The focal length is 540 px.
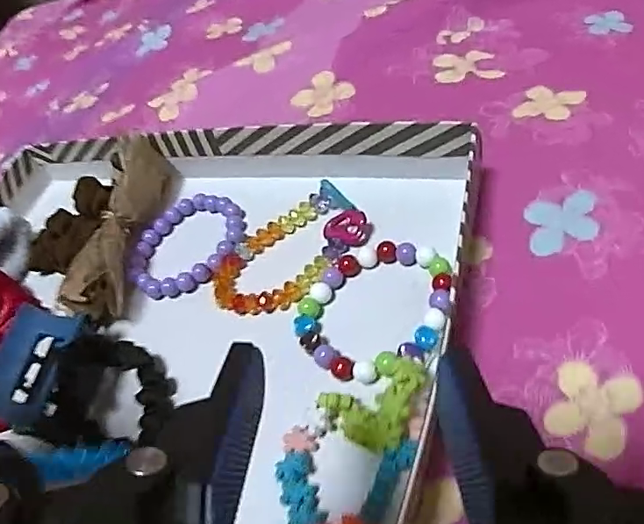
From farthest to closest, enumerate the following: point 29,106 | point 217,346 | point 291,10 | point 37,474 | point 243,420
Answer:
point 29,106
point 291,10
point 217,346
point 37,474
point 243,420

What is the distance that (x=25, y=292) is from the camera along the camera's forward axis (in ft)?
0.970

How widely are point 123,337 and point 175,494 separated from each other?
0.198 meters

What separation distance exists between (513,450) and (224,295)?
7.36 inches

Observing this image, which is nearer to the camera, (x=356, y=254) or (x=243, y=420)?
(x=243, y=420)

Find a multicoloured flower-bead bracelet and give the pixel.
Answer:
(347, 454)

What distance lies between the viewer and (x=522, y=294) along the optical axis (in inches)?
8.43

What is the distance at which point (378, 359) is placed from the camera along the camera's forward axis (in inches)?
8.11

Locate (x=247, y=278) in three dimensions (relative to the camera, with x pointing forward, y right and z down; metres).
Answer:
(0.262, -0.036, 0.008)

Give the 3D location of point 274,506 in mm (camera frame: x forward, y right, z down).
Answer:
(187, -18, 92)

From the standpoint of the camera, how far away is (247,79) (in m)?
0.377

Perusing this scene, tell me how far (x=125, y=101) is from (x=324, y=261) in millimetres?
301

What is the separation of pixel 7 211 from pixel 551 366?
0.322m

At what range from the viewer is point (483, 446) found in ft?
0.288

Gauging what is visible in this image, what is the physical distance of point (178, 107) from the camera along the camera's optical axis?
0.388 metres

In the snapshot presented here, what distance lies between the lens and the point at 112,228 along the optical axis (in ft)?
0.896

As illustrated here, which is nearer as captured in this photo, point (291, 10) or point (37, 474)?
point (37, 474)

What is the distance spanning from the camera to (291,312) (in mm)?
242
